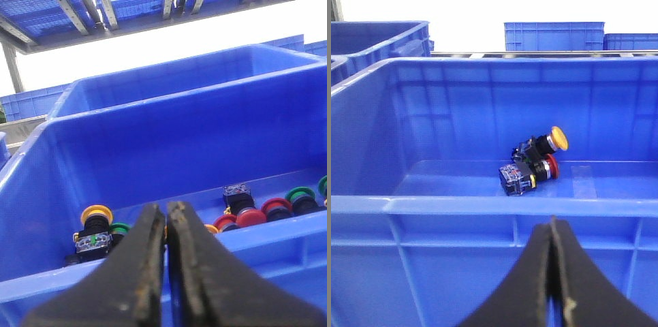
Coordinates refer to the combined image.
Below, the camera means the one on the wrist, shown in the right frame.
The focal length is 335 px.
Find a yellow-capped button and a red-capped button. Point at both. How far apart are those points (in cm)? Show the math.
Yellow-capped button: pixel (557, 139), depth: about 46.8 cm
Red-capped button: pixel (549, 168), depth: about 46.7 cm
Gap in the image plane: about 4.2 cm
Depth gap = 46.8 - 46.7 = 0.1 cm
Total distance = sqrt(gap in the image plane^2 + depth gap^2) = sqrt(4.2^2 + 0.1^2) = 4.2 cm
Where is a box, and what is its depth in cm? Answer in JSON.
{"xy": [548, 205], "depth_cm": 18.2}
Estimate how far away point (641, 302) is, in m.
0.222
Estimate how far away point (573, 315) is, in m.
0.064
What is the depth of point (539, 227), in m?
0.108
